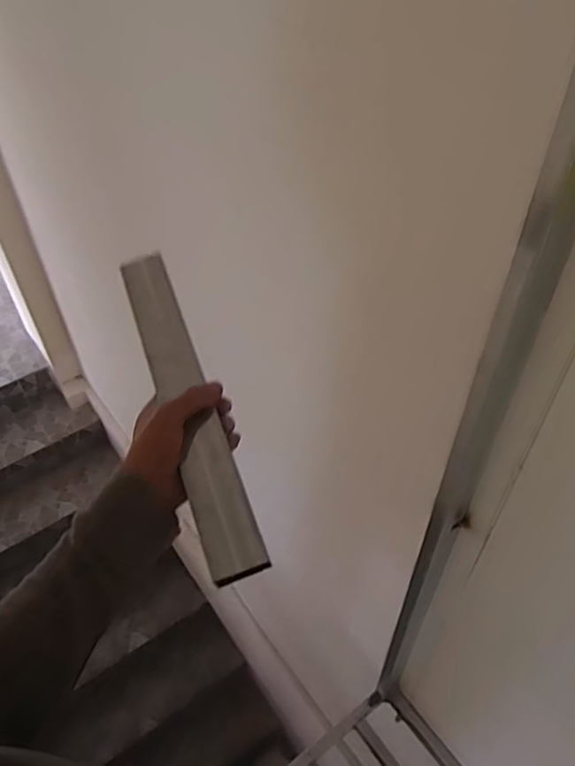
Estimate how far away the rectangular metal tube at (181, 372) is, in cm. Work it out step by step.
Edges: (136, 259), (244, 577)
Actual size ≈ 32.1 cm
Apparent size = sqrt((244 - 136)^2 + (577 - 259)^2) = 336 px
Focal length ≈ 590 px
Depth = focal length * actual size / apparent size = 590 * 32.1 / 336 = 56.4 cm
